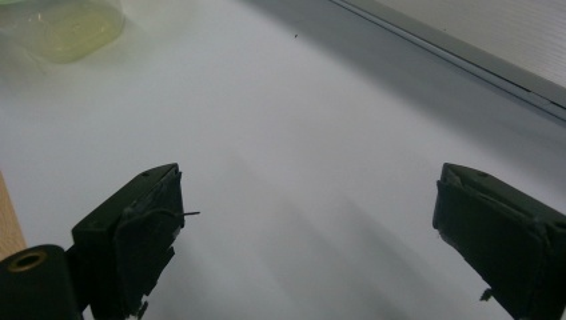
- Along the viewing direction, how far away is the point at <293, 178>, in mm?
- about 147 mm
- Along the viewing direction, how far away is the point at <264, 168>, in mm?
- about 151 mm
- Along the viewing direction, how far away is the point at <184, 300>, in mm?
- about 122 mm
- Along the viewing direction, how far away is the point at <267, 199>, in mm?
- about 142 mm
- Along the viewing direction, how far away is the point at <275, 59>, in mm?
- about 193 mm
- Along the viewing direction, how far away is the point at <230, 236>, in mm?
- about 134 mm
